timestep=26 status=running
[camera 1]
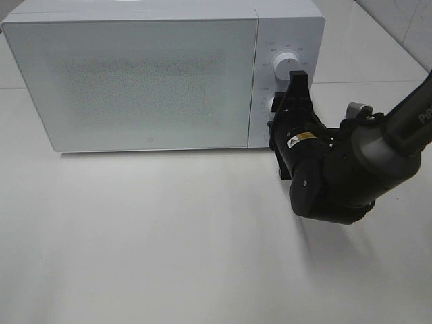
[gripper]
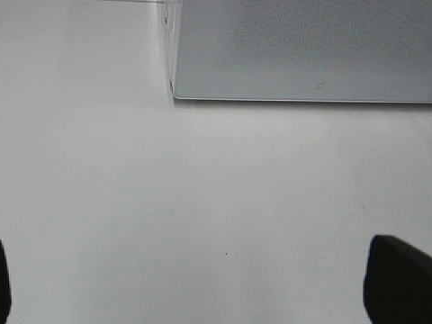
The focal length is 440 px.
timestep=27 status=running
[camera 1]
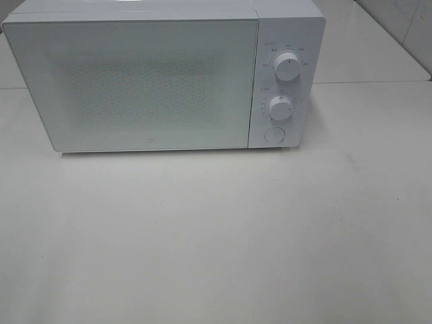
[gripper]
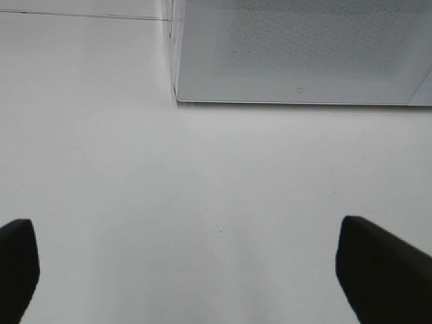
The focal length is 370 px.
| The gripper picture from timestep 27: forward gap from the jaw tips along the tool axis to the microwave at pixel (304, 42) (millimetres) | 384 |
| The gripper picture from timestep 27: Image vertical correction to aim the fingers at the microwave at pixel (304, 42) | up |
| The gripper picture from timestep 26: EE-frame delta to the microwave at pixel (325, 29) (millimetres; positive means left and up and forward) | -151, +27, +384 |
